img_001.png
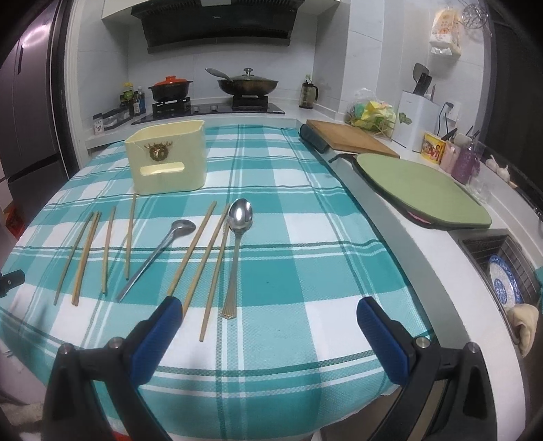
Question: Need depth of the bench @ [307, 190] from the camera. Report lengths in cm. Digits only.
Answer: 44.2

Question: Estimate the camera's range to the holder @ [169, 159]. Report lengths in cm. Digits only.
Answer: 36.0

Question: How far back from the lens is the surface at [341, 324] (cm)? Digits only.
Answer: 20.7

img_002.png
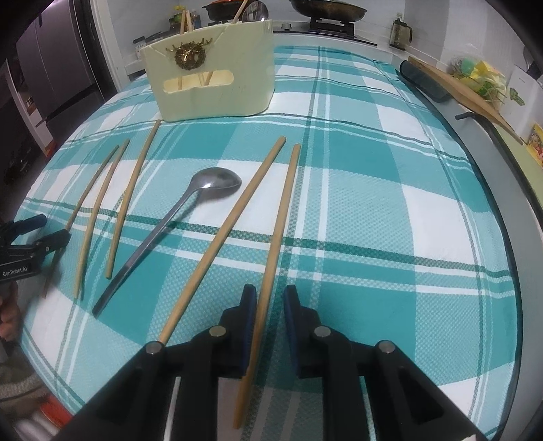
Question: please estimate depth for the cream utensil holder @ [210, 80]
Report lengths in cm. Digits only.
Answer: 20.2

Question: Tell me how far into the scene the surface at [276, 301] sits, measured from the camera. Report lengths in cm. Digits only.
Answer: 12.2

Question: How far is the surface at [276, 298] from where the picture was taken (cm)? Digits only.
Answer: 12.3

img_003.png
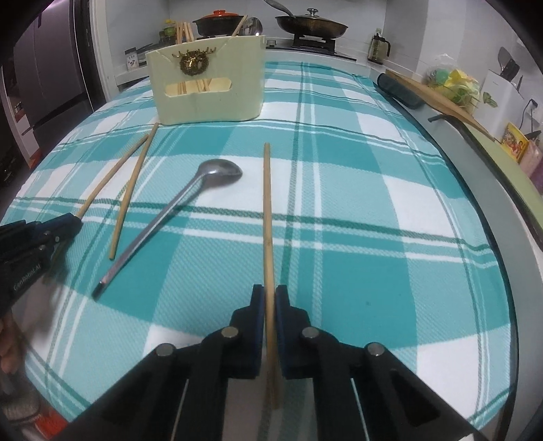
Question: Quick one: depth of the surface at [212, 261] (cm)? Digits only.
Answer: 13.7

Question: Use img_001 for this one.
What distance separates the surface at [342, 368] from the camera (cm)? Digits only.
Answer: 16.5

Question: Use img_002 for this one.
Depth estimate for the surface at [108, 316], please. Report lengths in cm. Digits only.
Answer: 11.2

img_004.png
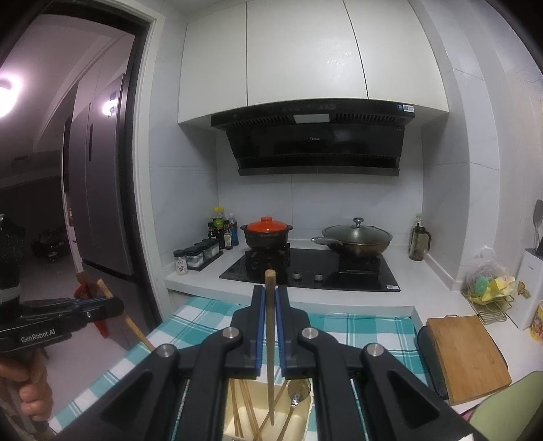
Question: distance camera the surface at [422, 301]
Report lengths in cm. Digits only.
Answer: 56.9

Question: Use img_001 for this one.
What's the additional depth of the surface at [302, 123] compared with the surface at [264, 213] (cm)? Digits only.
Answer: 38.8

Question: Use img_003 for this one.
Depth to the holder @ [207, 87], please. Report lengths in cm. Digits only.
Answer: 22.8

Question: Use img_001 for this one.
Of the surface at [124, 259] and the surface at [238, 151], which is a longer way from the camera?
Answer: surface at [238, 151]

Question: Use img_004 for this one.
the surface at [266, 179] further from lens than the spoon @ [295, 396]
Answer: Yes.

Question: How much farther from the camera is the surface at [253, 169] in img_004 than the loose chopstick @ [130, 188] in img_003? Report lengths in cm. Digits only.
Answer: 96.8

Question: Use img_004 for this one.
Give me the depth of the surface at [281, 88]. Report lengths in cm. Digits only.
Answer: 74.7

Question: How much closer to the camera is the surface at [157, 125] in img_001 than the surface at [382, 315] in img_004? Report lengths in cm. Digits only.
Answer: 18.2

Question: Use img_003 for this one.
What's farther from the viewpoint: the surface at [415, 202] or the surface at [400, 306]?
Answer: surface at [415, 202]

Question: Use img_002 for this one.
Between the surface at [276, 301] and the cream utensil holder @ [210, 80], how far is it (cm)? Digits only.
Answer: 24.1

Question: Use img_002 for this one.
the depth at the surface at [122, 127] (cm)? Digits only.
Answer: 27.7

